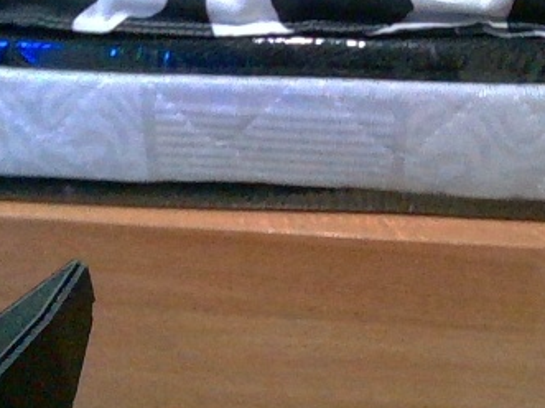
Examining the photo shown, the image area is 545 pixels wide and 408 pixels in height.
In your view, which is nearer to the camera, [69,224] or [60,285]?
[60,285]

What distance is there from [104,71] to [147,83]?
0.74 inches

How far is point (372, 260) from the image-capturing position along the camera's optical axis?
26.9cm

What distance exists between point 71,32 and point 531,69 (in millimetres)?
180

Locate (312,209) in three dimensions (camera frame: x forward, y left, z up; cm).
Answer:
(27.9, -1.7, -0.2)

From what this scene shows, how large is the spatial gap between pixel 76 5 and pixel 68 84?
3.2cm

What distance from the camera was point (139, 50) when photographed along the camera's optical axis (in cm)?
25.9

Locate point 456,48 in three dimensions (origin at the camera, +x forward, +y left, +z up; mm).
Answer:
(244, -71, 60)

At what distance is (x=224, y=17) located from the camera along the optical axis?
252mm

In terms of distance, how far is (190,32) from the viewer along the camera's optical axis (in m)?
0.252

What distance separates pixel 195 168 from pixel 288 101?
5.1cm

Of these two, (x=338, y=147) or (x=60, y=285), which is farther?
(x=338, y=147)

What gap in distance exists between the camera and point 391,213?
10.87 inches

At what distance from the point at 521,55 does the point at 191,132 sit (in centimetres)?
13.4

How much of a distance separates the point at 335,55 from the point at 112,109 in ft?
0.305

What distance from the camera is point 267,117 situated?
0.862ft

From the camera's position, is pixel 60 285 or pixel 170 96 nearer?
pixel 60 285

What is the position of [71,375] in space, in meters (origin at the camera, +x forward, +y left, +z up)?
(0.093, 0.027, -0.023)

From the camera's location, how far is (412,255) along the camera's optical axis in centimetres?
26.5

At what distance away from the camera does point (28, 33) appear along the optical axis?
26.0 centimetres

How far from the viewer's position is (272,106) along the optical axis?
26.0 centimetres
